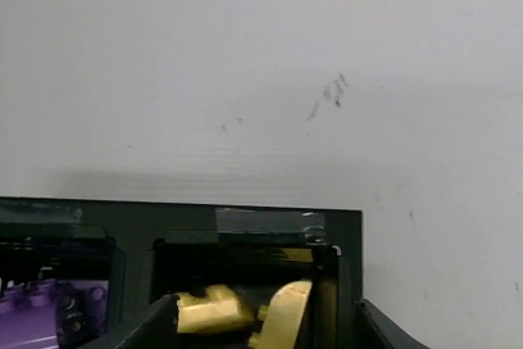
Quick one: is the purple brick at (36,327) right or left of the gripper in the frame?
left
The purple brick at (36,327) doesn't move. Which way, right or left, does the black tray at (133,211) need to travel in the image to reach it?
left
In this photo, which way must the purple brick at (36,327) travel vertically to reach the black tray at (133,211): up or down?
up
If the camera-carrying gripper advances 40 millimetres, do the fingertips travel past the point even with the black tray at (133,211)? Return a boolean.
False
